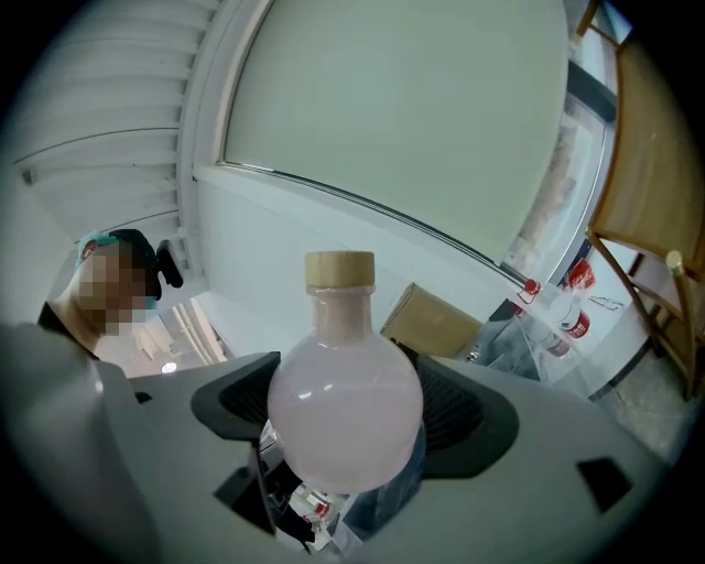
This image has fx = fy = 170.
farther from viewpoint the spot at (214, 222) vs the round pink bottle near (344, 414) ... The spot at (214, 222)
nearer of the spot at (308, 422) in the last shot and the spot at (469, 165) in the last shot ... The spot at (308, 422) in the last shot
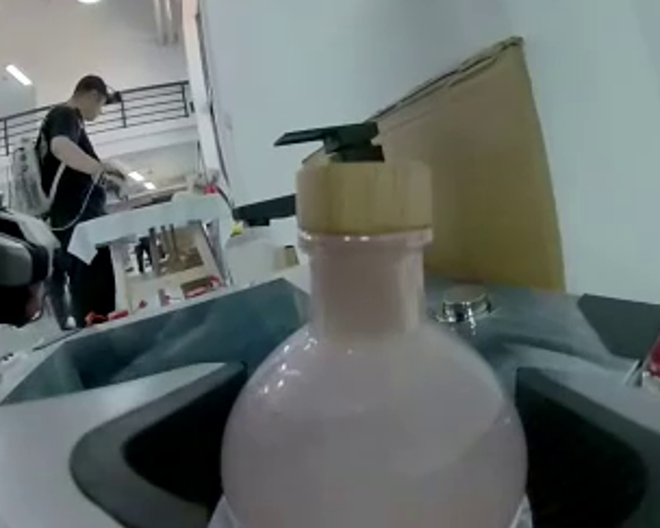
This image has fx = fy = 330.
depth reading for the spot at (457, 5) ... 9.8 in
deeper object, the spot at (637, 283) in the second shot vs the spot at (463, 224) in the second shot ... The spot at (463, 224) in the second shot
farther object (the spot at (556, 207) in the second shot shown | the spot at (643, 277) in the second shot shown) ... The spot at (556, 207) in the second shot shown
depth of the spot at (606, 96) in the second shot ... 6.1 in
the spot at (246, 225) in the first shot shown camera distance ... 30.6 in
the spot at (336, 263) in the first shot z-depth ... 2.6 in
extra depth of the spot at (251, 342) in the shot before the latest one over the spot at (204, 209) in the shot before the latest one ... 17.0 in
